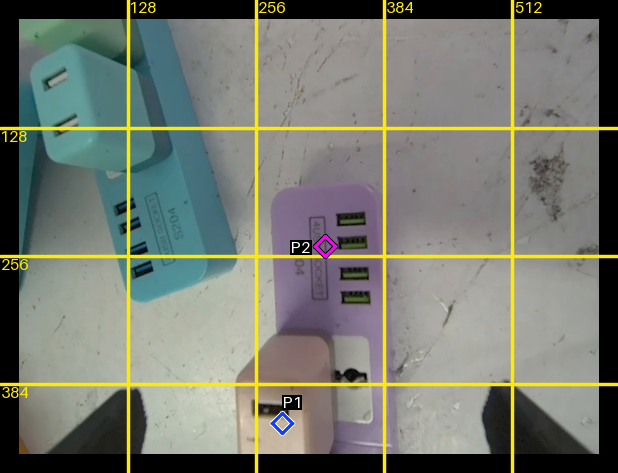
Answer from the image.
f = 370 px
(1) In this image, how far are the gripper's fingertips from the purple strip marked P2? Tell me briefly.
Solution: 3.0 inches, roughly.
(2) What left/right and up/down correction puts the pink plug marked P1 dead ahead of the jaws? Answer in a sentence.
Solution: Shift 0.3 inches left and 1.1 inches down.
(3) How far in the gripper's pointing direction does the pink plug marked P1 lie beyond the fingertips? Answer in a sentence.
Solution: That'd be 0.5 inches.
